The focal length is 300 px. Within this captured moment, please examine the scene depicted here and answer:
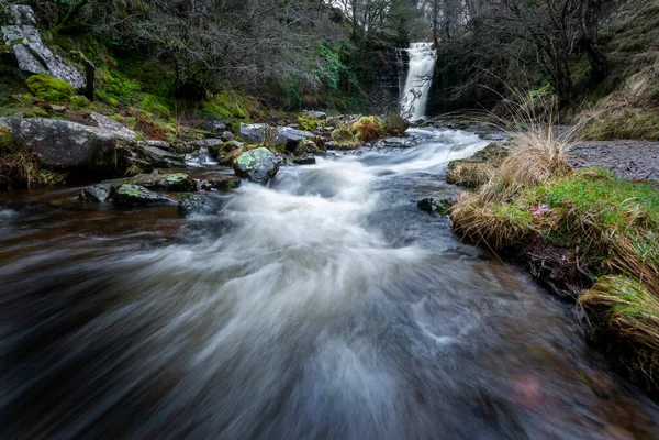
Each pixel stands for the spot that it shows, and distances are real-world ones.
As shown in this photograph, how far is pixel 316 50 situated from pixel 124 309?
1880cm

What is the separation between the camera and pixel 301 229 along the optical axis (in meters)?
4.07

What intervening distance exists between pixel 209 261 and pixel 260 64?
35.4 ft

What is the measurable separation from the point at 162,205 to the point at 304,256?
2.40 meters

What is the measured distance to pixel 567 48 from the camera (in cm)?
805

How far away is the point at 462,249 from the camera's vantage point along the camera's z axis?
316 centimetres

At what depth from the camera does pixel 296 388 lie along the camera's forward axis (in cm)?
163

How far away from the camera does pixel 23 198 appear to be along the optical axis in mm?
4031

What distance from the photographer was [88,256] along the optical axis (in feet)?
9.16

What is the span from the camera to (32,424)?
4.33 ft

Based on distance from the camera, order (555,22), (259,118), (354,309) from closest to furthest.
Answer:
1. (354,309)
2. (555,22)
3. (259,118)

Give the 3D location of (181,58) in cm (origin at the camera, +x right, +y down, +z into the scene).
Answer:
(-524, -571, 1048)

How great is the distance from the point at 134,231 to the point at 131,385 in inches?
90.7

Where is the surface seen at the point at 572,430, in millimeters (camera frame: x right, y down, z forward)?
(1088, 941, 1322)

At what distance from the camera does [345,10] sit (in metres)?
22.1

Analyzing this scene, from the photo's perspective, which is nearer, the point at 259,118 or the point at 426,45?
the point at 259,118

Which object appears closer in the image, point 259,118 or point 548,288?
point 548,288

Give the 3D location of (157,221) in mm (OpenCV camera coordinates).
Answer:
(-2158, 21, 3711)

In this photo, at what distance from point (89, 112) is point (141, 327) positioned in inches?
270

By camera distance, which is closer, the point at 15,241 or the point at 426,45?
the point at 15,241

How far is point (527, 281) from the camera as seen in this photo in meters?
2.51

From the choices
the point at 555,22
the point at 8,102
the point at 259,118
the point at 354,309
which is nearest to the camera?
the point at 354,309

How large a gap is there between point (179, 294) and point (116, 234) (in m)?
1.47
